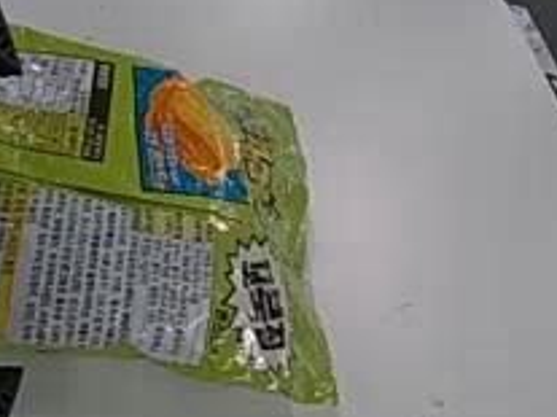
Prompt: Given the spot at (100, 351) and the spot at (437, 267), return the one closer to the camera.
Response: The spot at (100, 351).

Prompt: Quick one: the spot at (28, 412) or the spot at (388, 248), which is farther out from the camera?
Response: The spot at (388, 248).

Prompt: What is the direct line distance between the spot at (100, 351) and the spot at (28, 412) in centimetres?
Response: 3.5 cm.

